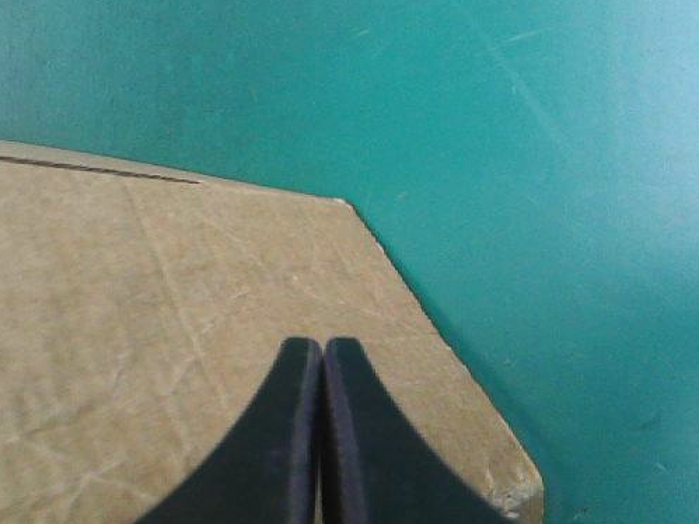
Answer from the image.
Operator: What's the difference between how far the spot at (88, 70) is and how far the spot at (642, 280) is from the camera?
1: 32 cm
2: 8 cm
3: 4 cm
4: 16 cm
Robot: 4
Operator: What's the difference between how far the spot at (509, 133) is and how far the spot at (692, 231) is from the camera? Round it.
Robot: 3 cm
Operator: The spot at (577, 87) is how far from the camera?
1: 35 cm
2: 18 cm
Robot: 2
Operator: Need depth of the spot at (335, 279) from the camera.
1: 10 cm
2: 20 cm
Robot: 2
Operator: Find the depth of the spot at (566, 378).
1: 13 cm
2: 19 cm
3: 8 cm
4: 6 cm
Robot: 2
